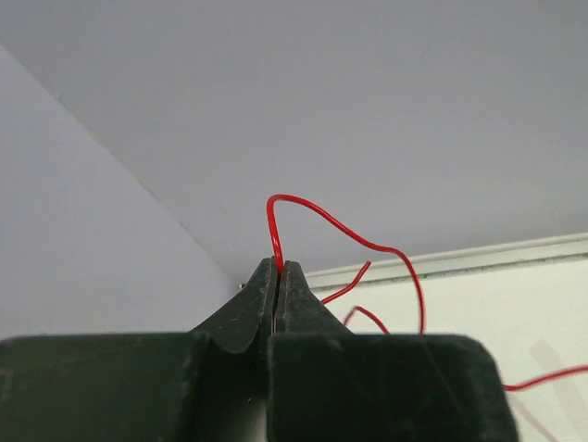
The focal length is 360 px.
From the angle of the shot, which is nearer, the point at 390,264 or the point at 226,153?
the point at 226,153

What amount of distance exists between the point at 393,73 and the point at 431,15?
0.181 ft

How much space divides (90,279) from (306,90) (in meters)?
0.274

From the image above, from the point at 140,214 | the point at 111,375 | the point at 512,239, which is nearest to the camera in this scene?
the point at 111,375

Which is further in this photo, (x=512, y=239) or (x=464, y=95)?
(x=512, y=239)

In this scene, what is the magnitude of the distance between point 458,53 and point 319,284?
414 mm

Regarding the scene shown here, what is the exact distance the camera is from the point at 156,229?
1.508 ft

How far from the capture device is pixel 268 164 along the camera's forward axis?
42.7 centimetres

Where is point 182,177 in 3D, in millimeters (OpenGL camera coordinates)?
(-135, 53, -443)

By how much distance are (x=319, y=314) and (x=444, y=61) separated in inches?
12.31

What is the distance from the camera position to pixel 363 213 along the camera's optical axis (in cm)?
50.7

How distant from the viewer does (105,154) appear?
39.3 centimetres

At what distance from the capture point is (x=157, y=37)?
302mm

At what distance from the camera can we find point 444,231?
1.788 feet

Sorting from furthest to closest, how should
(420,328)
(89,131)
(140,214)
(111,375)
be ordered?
(420,328)
(140,214)
(89,131)
(111,375)

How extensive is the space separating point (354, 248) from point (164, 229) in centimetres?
29.1

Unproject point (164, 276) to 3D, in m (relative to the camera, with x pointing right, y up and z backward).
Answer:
(-0.165, -0.071, -0.459)

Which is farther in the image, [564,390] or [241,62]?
[564,390]

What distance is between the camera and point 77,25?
292 millimetres

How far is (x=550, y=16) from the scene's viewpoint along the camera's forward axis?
290mm

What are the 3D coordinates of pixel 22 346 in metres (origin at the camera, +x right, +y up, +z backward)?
(-0.025, -0.012, -0.034)

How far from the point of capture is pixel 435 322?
20.85 inches
